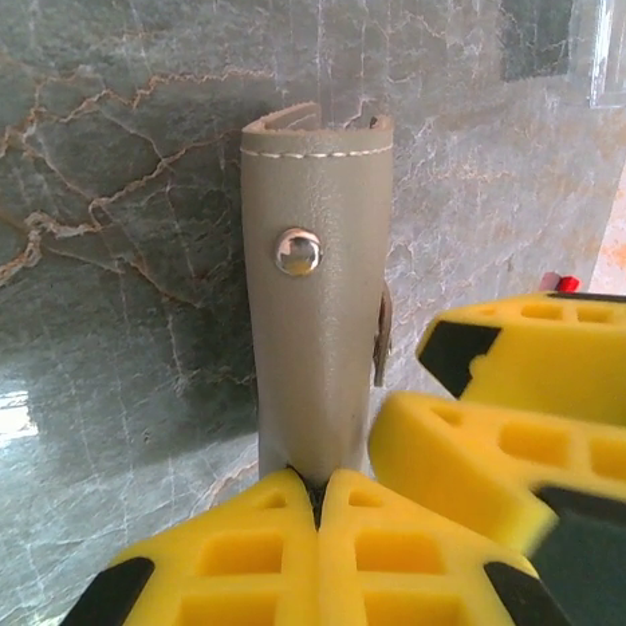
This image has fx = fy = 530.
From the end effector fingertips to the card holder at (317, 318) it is 3.4 cm.
